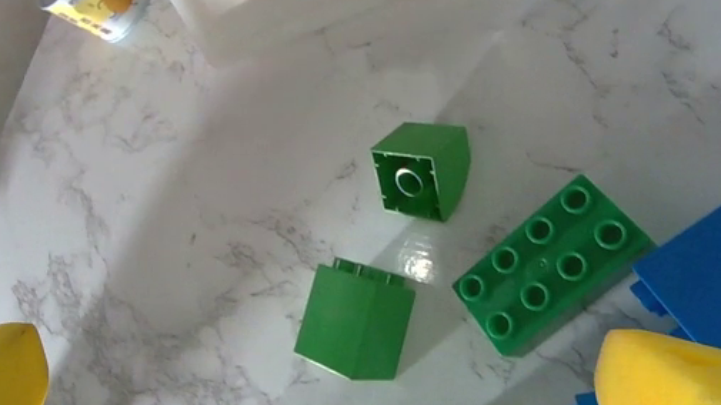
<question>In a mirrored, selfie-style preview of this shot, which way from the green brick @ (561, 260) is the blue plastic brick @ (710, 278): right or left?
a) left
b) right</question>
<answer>a) left</answer>
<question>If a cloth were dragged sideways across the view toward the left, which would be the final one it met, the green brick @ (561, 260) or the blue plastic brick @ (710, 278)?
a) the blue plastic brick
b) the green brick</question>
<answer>b) the green brick</answer>
